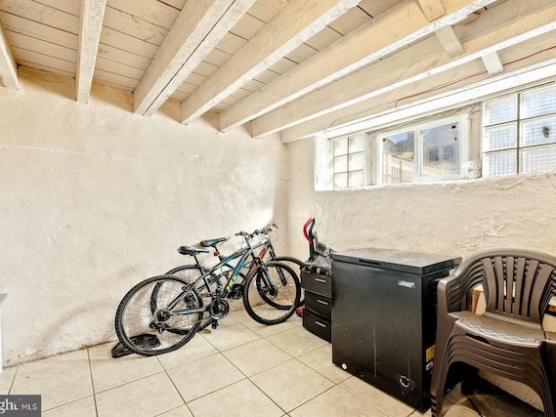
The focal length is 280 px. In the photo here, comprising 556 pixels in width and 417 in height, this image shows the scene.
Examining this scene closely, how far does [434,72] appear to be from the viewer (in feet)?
5.32

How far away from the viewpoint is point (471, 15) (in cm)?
139

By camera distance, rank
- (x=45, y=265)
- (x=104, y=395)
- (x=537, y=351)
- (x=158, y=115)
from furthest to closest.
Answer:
(x=158, y=115) → (x=45, y=265) → (x=104, y=395) → (x=537, y=351)

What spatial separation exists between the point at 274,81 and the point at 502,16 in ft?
4.71

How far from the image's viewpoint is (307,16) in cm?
126

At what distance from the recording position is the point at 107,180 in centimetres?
241

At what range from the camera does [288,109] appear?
8.67ft

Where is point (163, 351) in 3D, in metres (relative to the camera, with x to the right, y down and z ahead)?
(-0.91, 1.13, 2.23)

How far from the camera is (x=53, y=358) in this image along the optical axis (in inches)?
85.7

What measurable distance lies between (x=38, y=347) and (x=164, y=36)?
2.43 m

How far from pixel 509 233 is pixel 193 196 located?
8.48ft

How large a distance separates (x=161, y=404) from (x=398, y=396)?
1.39 meters

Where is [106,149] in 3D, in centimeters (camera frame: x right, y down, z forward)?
(-146, -50, 240)

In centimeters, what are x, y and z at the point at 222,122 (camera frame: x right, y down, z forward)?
(-58, -90, 293)

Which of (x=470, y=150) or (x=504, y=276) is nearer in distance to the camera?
(x=504, y=276)

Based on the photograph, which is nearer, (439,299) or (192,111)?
(439,299)

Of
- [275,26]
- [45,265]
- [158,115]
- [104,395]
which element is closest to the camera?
[275,26]

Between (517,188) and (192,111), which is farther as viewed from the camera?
(192,111)

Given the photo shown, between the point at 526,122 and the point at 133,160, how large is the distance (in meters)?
3.02

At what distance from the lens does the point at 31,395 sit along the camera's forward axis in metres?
1.74

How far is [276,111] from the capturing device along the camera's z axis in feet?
9.22

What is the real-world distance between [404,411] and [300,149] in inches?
102

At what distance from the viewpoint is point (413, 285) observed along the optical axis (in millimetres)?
1543
